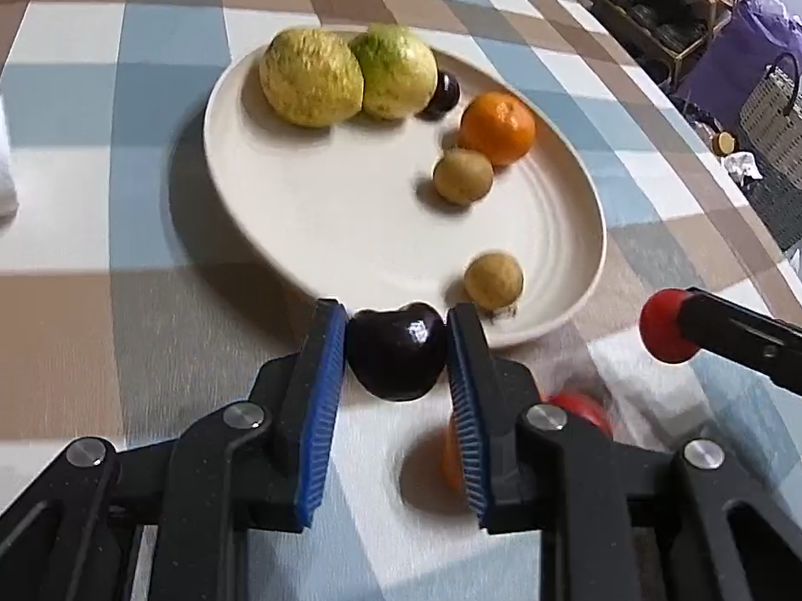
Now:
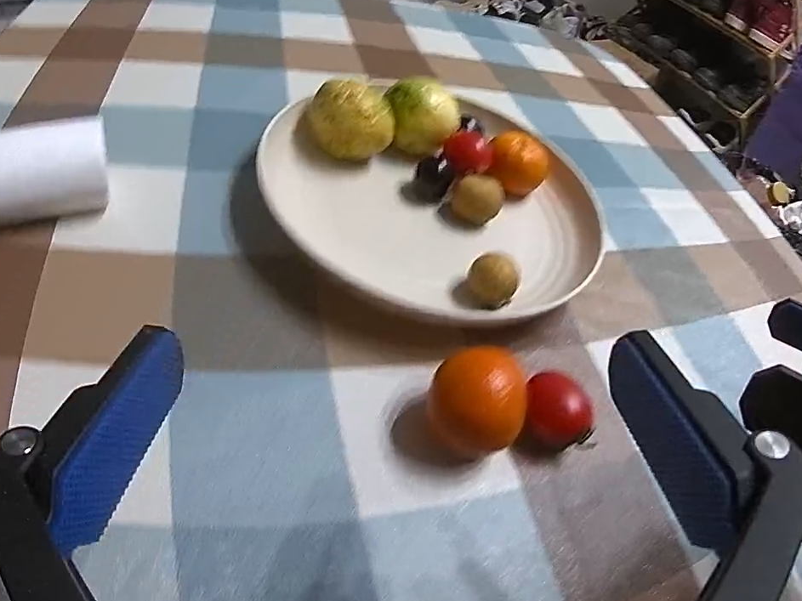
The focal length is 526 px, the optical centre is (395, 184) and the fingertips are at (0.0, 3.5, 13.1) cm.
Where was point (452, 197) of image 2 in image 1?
[436, 176]
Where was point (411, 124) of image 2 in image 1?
[384, 84]
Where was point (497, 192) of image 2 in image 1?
[487, 169]
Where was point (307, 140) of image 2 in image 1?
[258, 104]
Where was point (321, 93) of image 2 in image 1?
[277, 45]
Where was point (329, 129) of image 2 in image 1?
[288, 92]
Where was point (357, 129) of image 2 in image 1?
[324, 93]
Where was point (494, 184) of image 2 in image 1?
[484, 160]
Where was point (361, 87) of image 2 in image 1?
[325, 39]
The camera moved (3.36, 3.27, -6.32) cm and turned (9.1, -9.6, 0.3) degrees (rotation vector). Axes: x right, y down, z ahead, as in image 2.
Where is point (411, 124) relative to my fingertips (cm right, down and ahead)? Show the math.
Match in image 1: (384, 84)
Lens distortion: small
Without the rotation = (384, 84) rotated by (-9.1, 9.6, -0.3) degrees = (472, 168)
Shift in x = 472 - 411 = 61 px
Pixels from centre = 472 - 395 = 77 px
Depth = (focal length * move right - pixels from centre * move ahead) / shift = (526 * 3.36 - 77 * (-6.32)) / 61 = (1767.36 - (-486.64)) / 61 = 2254 / 61 = 37.0 cm
Right of the camera = (x - centre x) * depth / focal length = (411 - 395) * 37.0 / 526 = 1.1 cm
Down from the camera = (y - centre y) * depth / focal length = (124 - 184) * 37.0 / 526 = -4.2 cm
Offset = (right, down, depth) - fingertips = (1.1, -4.2, 37.0) - (0.0, 3.5, 13.1) = (1.1, -7.7, 23.9) cm
If I closed now, would that point be between the fingertips? no
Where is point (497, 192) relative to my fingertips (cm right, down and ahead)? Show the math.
Match in image 1: (487, 169)
Lens distortion: small
Without the rotation = (487, 169) rotated by (-9.1, 9.6, -0.3) degrees = (583, 254)
Shift in x = 583 - 497 = 86 px
Pixels from centre = 583 - 395 = 188 px
Depth = (focal length * move right - pixels from centre * move ahead) / shift = (526 * 3.36 - 188 * (-6.32)) / 86 = (1767.36 - (-1188.16)) / 86 = 2955.52 / 86 = 34.4 cm
Right of the camera = (x - centre x) * depth / focal length = (497 - 395) * 34.4 / 526 = 6.7 cm
Down from the camera = (y - centre y) * depth / focal length = (192 - 184) * 34.4 / 526 = 0.5 cm
Offset = (right, down, depth) - fingertips = (6.7, 0.5, 34.4) - (0.0, 3.5, 13.1) = (6.7, -3.0, 21.3) cm
If I closed now, would that point be between the fingertips? no
